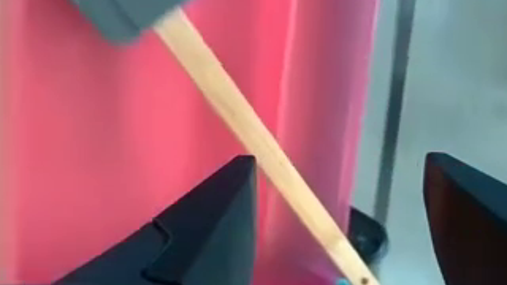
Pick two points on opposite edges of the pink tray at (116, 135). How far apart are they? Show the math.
Physical span ≈ 19.1 cm
Edge pixels: (6, 44), (368, 57)
Span in the image = √((368 − 6)² + (57 − 44)²) = 362 px
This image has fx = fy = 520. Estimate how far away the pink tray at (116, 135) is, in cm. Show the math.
Distance = focal length × physical span ÷ span in the image = 520 × 19.1 ÷ 362 = 27.4 cm
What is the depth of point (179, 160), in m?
0.310
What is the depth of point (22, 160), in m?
0.254
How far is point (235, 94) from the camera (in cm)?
27.3
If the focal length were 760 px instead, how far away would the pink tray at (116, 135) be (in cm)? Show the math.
Distance = focal length × physical span ÷ span in the image = 760 × 19.1 ÷ 362 = 40.1 cm
